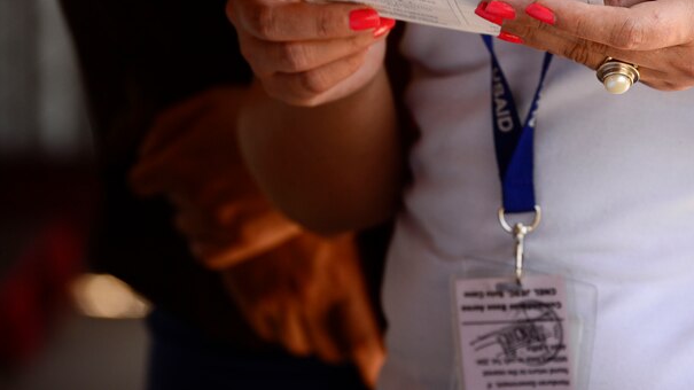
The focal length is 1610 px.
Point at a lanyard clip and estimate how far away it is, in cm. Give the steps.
Position in the image: (519, 236)
Opposite edges: (517, 283), (535, 204)
Span in the image = √((535 - 517)² + (283 - 204)²) = 81 px
Real span ≈ 4.1 cm
Depth = focal length · real span / span in the image = 1610 · 4.1 / 81 = 81.5 cm
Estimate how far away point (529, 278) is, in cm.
81.0
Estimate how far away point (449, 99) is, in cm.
86.7
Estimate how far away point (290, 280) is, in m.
1.106
